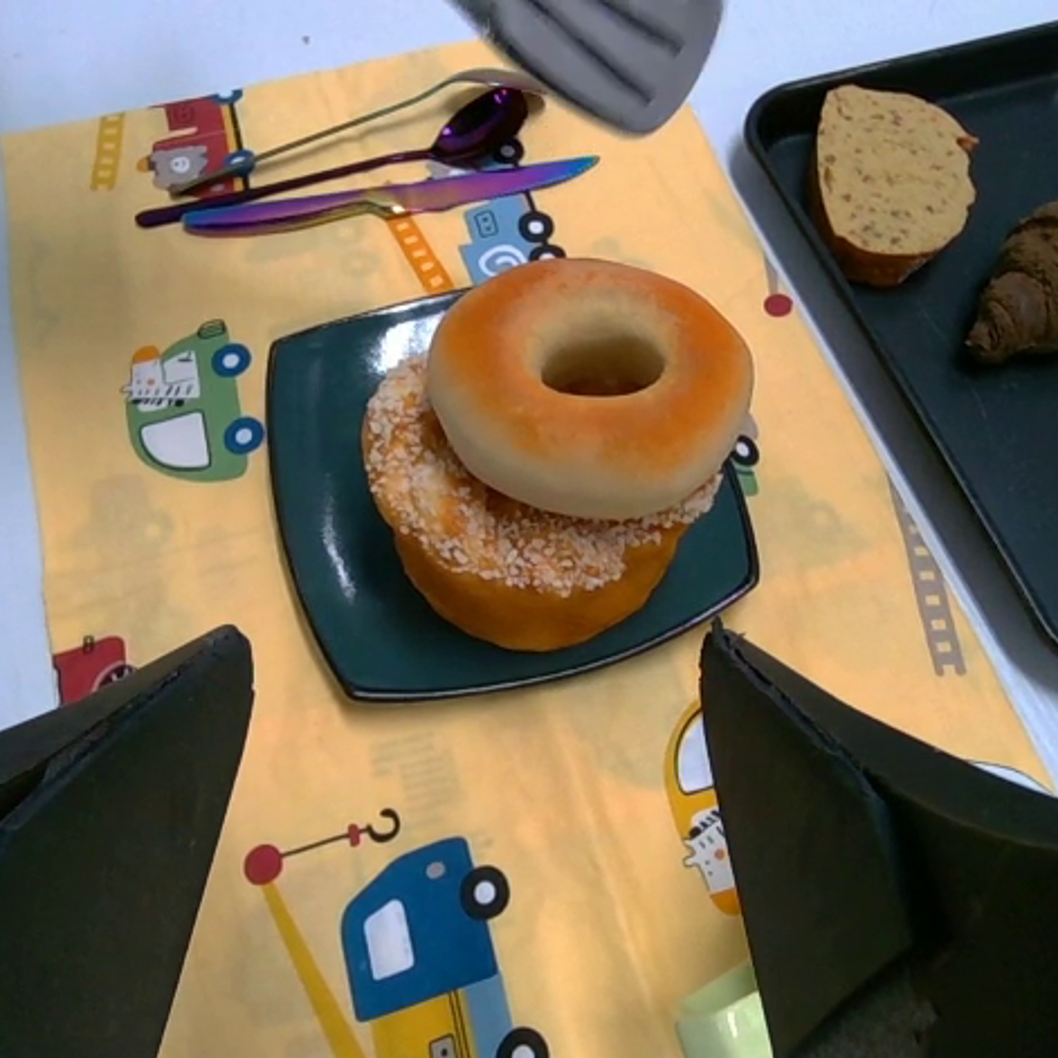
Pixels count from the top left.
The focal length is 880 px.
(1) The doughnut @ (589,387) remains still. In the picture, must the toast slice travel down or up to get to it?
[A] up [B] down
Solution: [B]
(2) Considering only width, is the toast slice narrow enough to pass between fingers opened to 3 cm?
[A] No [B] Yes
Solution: [A]
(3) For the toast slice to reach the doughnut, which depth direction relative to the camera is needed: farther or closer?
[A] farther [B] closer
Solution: [B]
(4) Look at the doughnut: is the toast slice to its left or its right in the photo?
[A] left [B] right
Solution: [B]
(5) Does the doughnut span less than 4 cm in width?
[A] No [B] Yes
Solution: [A]
